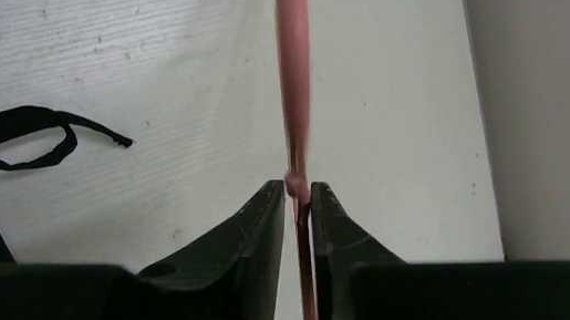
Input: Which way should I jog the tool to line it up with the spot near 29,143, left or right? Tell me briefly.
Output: Left, judging by the image.
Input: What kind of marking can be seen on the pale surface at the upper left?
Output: Faint thin lines and small dark specks
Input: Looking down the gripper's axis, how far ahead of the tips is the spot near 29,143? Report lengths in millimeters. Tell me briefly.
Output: 74 millimeters or so.
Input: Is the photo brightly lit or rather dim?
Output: The photo is rather dim, with muted light and dark shadowy areas.
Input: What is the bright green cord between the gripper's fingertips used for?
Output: The cord between the fingertips is pinkish-red, not bright green.
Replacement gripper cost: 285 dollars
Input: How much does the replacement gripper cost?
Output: The replacement gripper costs 285 dollars.
